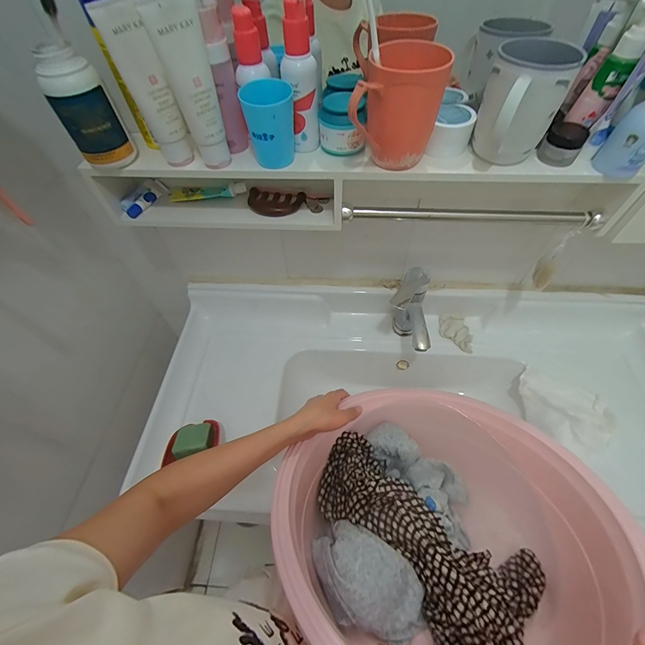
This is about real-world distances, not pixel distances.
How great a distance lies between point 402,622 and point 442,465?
207 mm

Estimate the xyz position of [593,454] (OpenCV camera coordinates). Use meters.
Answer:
(0.492, 0.240, 0.589)

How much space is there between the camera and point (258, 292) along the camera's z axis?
2.525 feet

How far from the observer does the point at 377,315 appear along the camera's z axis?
2.513 feet

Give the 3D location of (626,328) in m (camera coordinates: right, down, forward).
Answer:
(0.643, 0.012, 0.686)

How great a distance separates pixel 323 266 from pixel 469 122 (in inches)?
14.88

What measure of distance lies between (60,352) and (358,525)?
0.685 metres

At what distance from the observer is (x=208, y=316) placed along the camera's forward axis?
2.547 feet

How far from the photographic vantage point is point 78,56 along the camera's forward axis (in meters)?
0.375

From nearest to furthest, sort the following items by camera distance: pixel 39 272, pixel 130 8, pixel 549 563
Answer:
pixel 130 8
pixel 549 563
pixel 39 272

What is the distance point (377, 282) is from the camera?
722mm

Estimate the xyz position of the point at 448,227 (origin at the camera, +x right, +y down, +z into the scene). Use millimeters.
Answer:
(240, -181, 617)

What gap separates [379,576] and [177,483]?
0.858 feet

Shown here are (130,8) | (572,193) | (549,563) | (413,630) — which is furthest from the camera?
(572,193)

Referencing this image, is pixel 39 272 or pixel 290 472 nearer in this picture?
pixel 290 472

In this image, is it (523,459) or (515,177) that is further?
(523,459)

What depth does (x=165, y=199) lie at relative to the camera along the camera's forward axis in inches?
21.69

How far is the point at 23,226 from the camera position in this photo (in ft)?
1.687

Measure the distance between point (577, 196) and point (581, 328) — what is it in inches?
12.00

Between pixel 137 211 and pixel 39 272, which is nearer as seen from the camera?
pixel 137 211

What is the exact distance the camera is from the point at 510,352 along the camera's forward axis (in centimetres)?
70.1

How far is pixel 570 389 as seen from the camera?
2.131 ft

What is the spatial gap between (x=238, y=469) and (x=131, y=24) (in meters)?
0.503
